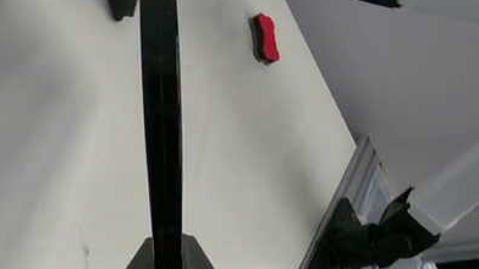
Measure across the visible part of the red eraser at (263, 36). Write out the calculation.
Actual size ≈ 7.5 cm
Opposite edges: (259, 14), (268, 64)
Size in the image = sqrt((268 - 259)^2 + (64 - 14)^2) = 51 px
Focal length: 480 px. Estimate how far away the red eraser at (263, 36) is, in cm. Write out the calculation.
Depth = focal length * actual size / size in the image = 480 * 7.5 / 51 = 70.6 cm
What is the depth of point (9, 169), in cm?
37.9
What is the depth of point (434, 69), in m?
0.810
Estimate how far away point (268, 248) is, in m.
0.614
